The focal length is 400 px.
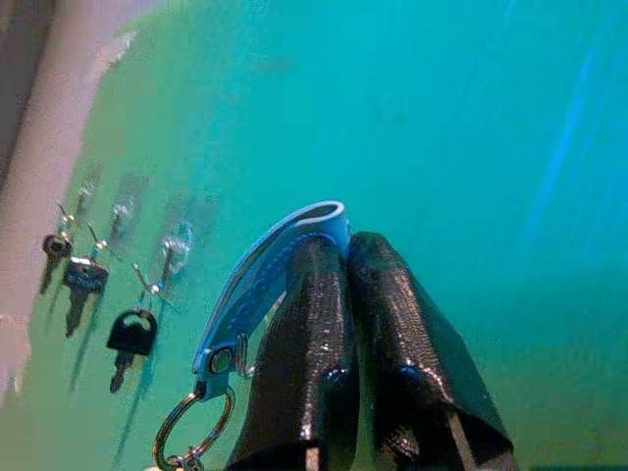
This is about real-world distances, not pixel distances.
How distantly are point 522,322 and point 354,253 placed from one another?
0.127 feet

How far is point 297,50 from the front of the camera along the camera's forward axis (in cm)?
15.6

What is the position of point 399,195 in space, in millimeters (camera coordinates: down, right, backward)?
(-9, 23, -107)

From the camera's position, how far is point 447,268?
0.304 feet

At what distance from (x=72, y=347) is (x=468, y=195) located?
0.928 feet

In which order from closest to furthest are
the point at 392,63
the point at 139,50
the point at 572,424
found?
the point at 572,424 → the point at 392,63 → the point at 139,50

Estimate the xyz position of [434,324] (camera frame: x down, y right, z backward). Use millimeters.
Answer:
(17, 22, -71)

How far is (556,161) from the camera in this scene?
0.083 metres

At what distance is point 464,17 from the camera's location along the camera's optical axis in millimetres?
106

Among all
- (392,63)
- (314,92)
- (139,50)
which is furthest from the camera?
(139,50)

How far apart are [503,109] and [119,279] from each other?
0.729 ft

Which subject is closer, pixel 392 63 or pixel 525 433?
pixel 525 433

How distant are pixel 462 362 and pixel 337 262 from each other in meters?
0.033

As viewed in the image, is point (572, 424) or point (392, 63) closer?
point (572, 424)

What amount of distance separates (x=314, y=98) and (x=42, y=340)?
1.084ft

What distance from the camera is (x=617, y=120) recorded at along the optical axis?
77 millimetres

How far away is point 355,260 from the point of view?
0.093m

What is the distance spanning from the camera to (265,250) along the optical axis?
9.8 cm

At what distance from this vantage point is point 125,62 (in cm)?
34.8

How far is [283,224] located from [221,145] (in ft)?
0.330

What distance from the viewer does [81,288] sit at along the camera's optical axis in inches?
10.10

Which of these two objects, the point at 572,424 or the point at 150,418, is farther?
the point at 150,418

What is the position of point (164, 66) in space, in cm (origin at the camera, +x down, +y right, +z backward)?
(-11.1, -10.2, -26.9)
